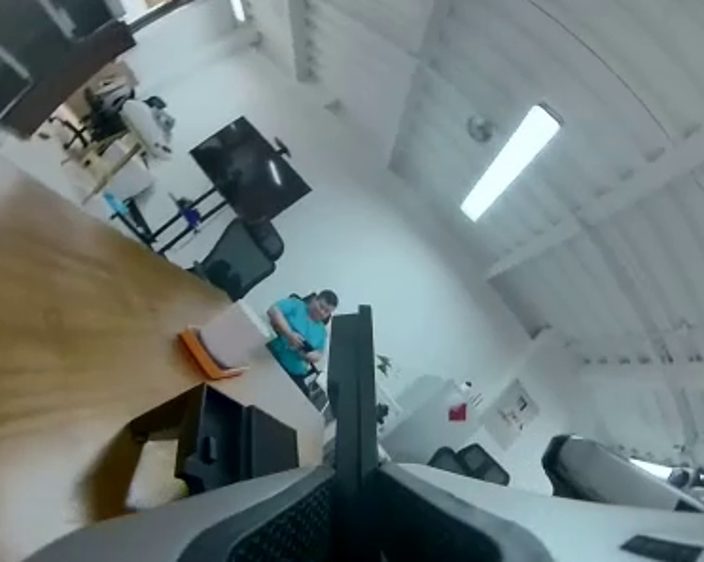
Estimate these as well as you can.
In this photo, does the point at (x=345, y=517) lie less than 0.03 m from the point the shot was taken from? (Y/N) N
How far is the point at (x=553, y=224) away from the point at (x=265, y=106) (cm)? ~368.0 cm
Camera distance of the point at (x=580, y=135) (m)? 1.463 m.
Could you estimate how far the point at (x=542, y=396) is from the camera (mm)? 2897 mm, roughly.
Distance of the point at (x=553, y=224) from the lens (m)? Close to 2.163 m.
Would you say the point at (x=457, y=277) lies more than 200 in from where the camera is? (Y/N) N
